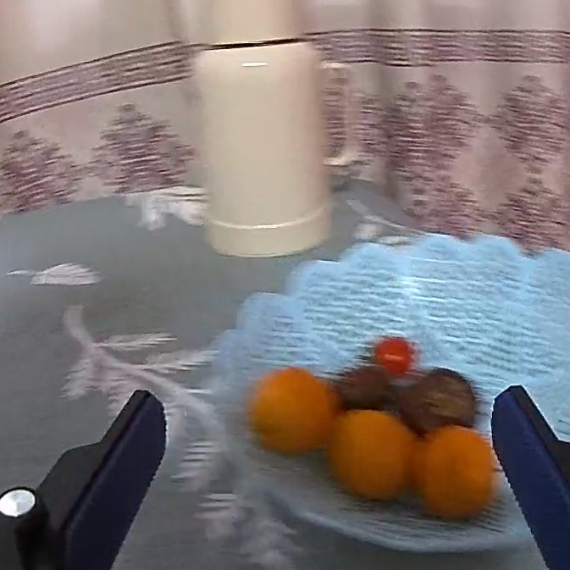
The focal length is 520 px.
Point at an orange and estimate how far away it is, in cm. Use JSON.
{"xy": [293, 406], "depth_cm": 21.1}
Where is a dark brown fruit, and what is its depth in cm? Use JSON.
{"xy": [439, 399], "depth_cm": 23.0}
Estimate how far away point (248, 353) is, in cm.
25.5
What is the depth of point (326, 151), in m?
0.469
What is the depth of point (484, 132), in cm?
77.6
